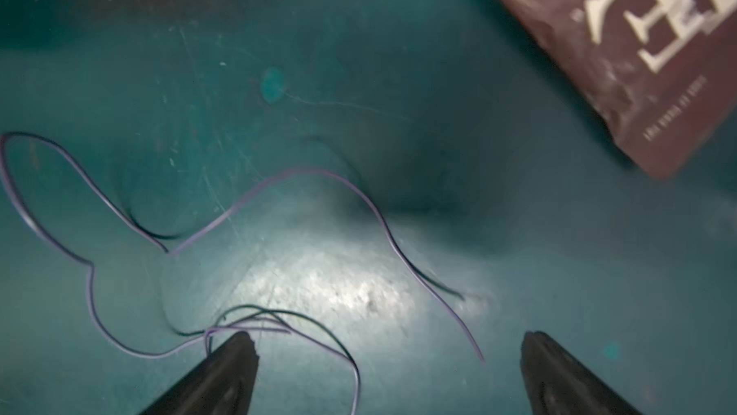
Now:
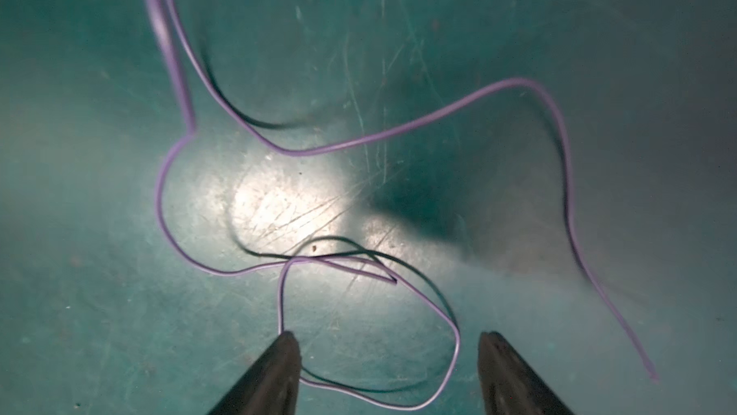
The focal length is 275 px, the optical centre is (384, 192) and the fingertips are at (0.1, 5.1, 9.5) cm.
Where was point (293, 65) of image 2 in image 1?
[177, 194]
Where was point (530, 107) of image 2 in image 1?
[332, 180]
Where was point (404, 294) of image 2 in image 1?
[300, 339]
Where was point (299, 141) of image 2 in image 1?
[186, 240]
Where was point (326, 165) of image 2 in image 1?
[215, 252]
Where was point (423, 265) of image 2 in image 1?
[306, 311]
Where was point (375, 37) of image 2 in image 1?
[221, 163]
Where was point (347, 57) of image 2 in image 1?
[208, 179]
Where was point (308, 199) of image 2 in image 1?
[211, 281]
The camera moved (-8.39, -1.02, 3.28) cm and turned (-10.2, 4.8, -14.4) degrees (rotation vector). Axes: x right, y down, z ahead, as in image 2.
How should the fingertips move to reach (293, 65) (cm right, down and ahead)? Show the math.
In image 1: (177, 194)
Lens distortion: small
Without the rotation = (177, 194) rotated by (10.2, -4.8, 14.4) degrees = (144, 83)
Disparity in x = 144 - 293 = -149 px
Pixels from centre = 144 - 384 = -240 px
Depth = (focal length * move right - pixels from centre * move ahead) / disparity = (275 * (-8.39) - (-240) * 3.28) / (-149) = (-2307.25 - (-787.2)) / (-149) = -1520.05 / (-149) = 10.2 cm
Right of the camera ~ -3.4 cm
Down from the camera ~ -4.4 cm
Offset = (right, down, depth) - fingertips = (-3.4, -4.4, 10.2) - (0.1, 5.1, 9.5) = (-3.5, -9.5, 0.7) cm
If I closed now, would that point be between the fingertips? no
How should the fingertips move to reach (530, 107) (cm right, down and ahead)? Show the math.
In image 1: (332, 180)
Lens distortion: small
Without the rotation = (332, 180) rotated by (10.2, -4.8, 14.4) degrees = (317, 113)
Disparity in x = 317 - 530 = -213 px
Pixels from centre = 317 - 384 = -67 px
Depth = (focal length * move right - pixels from centre * move ahead) / disparity = (275 * (-8.39) - (-67) * 3.28) / (-213) = (-2307.25 - (-219.76)) / (-213) = -2087.49 / (-213) = 9.8 cm
Right of the camera ~ 5.2 cm
Down from the camera ~ -2.8 cm
Offset = (right, down, depth) - fingertips = (5.2, -2.8, 9.8) - (0.1, 5.1, 9.5) = (5.1, -7.9, 0.3) cm
If I closed now, would that point be between the fingertips? no
